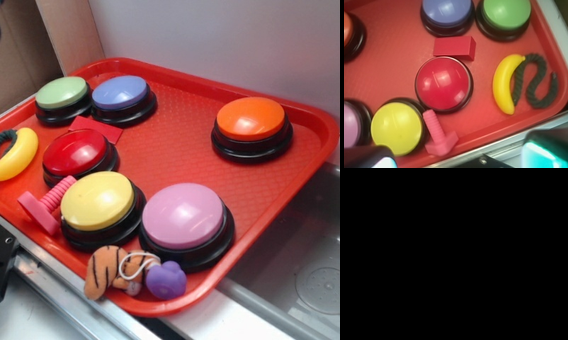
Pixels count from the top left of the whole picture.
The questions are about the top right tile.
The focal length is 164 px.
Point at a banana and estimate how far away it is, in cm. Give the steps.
Position in the image: (503, 82)
Endpoints: (500, 109), (512, 54)
Size in pixels = √((512 - 500)² + (109 - 54)²) = 56 px
Real size ≈ 8.2 cm
Distance from the camera = focal length · real size / size in pixels = 164 · 8.2 / 56 = 24.0 cm
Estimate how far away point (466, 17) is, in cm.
23.2
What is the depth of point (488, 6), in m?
0.231
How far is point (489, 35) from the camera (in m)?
0.249
